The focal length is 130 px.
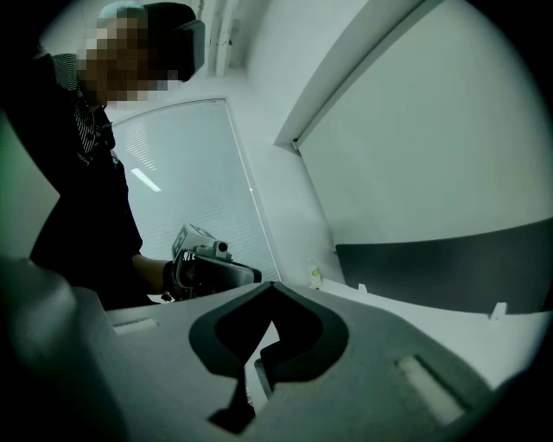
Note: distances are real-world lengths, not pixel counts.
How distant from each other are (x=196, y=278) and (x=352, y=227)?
739 mm

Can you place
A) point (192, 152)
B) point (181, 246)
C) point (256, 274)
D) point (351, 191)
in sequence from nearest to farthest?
point (256, 274) → point (181, 246) → point (351, 191) → point (192, 152)

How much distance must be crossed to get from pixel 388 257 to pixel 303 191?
655 mm

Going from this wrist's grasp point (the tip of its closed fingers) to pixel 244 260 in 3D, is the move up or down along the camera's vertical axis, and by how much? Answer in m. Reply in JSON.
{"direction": "down", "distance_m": 0.187}

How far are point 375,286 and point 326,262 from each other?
43.9cm

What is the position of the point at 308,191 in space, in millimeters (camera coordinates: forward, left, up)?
(903, -242, 202)

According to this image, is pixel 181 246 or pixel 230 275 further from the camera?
pixel 181 246

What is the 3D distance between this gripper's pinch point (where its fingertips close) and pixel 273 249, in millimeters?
696

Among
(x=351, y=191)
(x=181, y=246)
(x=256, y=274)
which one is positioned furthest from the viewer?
(x=351, y=191)

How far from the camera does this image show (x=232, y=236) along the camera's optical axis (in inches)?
28.79

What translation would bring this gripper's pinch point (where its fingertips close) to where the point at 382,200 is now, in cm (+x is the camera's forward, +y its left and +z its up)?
(36.8, -47.8, 13.5)

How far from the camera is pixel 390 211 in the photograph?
1.483ft

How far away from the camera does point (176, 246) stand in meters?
0.210

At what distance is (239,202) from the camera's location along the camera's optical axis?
0.775 meters

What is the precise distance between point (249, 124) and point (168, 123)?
23.86 inches

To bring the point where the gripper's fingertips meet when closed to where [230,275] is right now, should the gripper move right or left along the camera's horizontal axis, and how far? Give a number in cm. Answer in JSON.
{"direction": "left", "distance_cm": 5.0}

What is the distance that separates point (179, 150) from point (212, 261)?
0.893 m

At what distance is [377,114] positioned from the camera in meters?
0.358

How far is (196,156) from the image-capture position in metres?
0.717

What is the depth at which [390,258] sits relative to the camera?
35.0cm

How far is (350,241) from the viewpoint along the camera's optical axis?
700mm

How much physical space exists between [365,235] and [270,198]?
1.898 feet

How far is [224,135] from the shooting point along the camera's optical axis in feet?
2.622

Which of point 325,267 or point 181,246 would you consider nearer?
point 181,246

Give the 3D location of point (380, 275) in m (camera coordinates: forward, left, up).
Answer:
(0.398, -0.407, -0.218)

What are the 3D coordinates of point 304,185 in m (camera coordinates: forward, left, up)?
(0.900, -0.211, 0.245)
